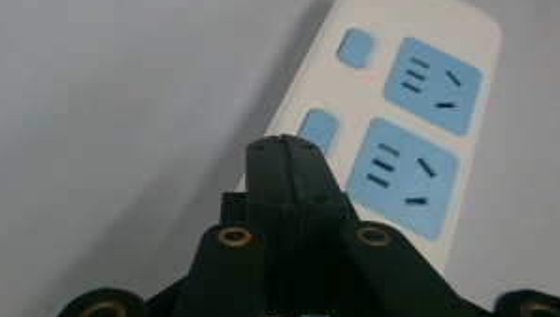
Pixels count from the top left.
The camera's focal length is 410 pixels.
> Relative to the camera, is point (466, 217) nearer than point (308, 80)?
No
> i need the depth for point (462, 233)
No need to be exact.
175 millimeters
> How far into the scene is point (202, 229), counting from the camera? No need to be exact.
152 millimeters
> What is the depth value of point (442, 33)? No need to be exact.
173 millimeters
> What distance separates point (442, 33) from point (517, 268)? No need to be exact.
100 millimeters
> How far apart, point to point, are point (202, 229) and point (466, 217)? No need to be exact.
109 millimeters
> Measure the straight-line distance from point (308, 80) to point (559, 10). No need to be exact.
173 millimeters
